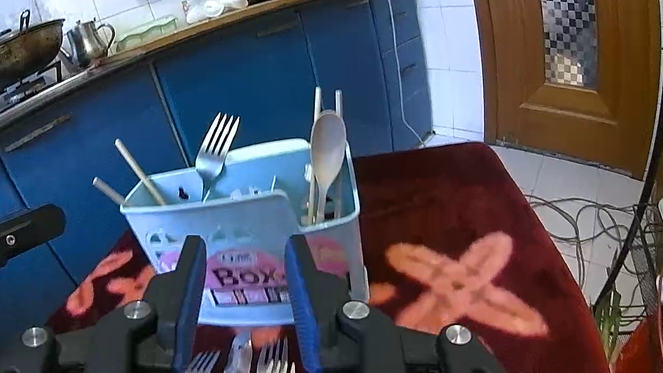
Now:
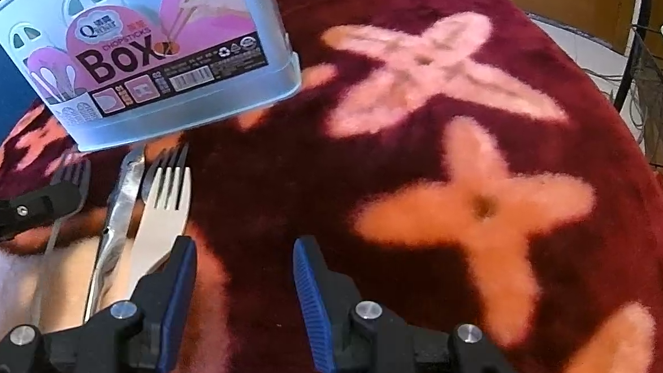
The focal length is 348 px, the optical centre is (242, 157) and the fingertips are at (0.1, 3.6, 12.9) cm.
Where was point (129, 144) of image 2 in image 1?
[234, 326]
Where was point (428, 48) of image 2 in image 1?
[463, 274]
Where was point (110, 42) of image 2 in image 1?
[243, 267]
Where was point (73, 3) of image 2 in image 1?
[217, 233]
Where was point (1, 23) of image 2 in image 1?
[143, 222]
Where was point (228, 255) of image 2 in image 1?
out of view
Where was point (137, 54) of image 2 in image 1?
[260, 276]
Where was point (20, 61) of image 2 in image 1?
[151, 251]
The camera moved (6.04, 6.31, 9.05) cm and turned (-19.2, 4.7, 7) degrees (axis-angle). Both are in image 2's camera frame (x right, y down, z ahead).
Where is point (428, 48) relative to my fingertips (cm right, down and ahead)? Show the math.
Match in image 1: (463, 274)
Lens distortion: too large to triangulate
Depth: about 20.3 cm
Right of the camera: about 12.6 cm
Down from the camera: about -7.4 cm
Offset = (right, down, depth) - fingertips = (12.6, -7.4, 20.3) - (0.1, 3.6, 12.9) = (12.5, -11.0, 7.4) cm
Between the fingers? no
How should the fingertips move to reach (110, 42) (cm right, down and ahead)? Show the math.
Match in image 1: (243, 267)
Lens distortion: too large to triangulate
Depth: about 18.6 cm
Right of the camera: about -7.8 cm
Down from the camera: about -6.8 cm
Offset = (right, down, depth) - fingertips = (-7.8, -6.8, 18.6) - (0.1, 3.6, 12.9) = (-7.9, -10.4, 5.7) cm
Between the fingers? no
